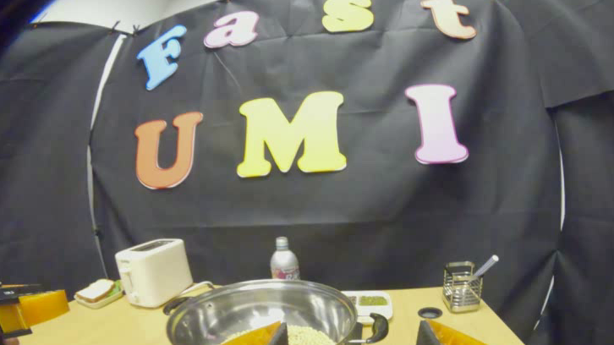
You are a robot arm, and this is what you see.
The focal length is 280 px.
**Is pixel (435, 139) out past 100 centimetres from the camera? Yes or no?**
no

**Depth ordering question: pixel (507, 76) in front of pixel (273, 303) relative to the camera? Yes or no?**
no

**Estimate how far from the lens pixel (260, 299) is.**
around 40.5 centimetres

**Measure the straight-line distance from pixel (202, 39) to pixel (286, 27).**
around 37.8 centimetres

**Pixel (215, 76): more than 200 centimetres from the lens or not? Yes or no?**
no

